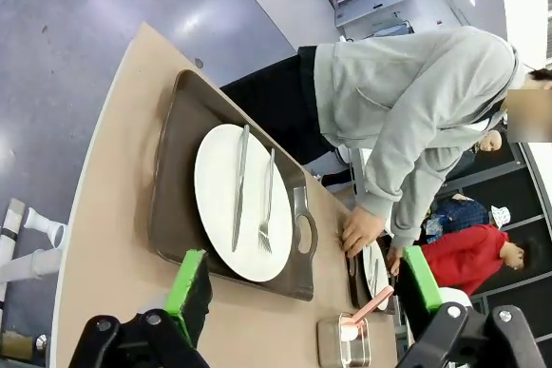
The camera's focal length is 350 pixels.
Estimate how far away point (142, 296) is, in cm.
33.0
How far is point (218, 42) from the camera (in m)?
2.25
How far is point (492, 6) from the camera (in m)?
2.89
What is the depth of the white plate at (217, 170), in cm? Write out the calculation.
Real size ≈ 25.1 cm
Edges: (221, 125), (264, 280)
Size in pixels = √((264 - 221)² + (280 - 125)²) = 161 px
Distance = focal length × real size / size in pixels = 350 × 25.1 / 161 = 54.6 cm
